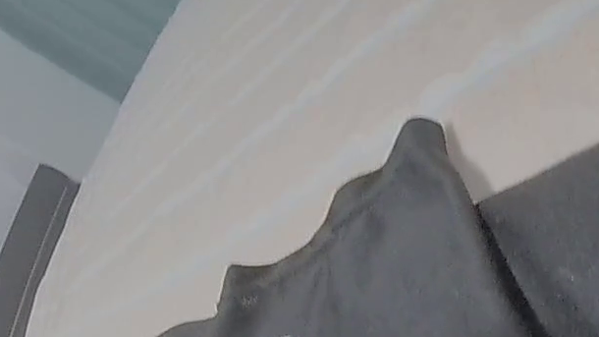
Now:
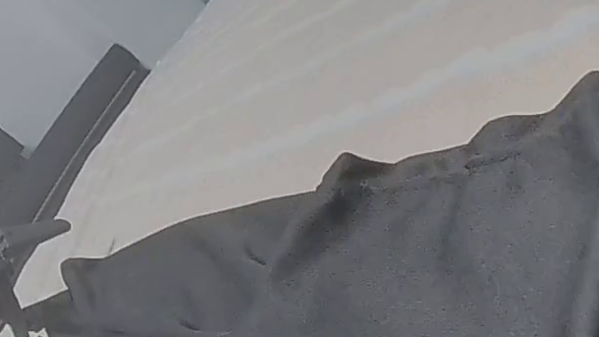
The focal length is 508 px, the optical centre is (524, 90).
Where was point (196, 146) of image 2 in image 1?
[132, 268]
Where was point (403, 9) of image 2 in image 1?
[290, 97]
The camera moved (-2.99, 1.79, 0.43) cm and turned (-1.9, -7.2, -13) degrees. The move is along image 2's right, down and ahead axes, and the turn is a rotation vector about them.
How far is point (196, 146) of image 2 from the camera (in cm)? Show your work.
Same point in image 1: (132, 268)
Lens distortion: too large to triangulate
Depth by eye ~ 43.1 cm
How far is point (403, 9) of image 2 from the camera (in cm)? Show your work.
Same point in image 1: (290, 97)
Lens distortion: too large to triangulate
Depth by eye ~ 33.6 cm
